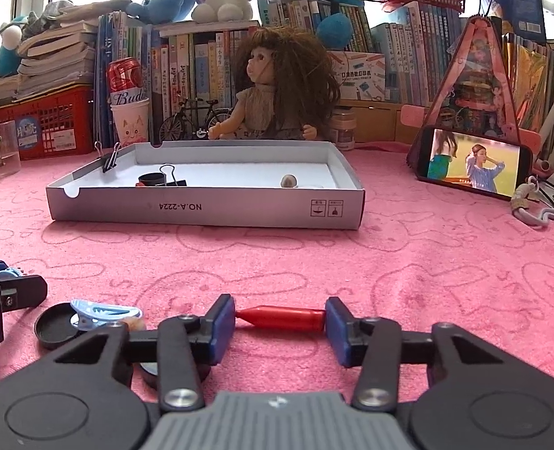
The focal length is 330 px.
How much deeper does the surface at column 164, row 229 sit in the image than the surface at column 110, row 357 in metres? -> Close to 0.205m.
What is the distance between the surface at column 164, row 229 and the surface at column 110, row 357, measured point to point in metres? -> 0.214m
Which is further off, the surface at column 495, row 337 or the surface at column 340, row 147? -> The surface at column 340, row 147.
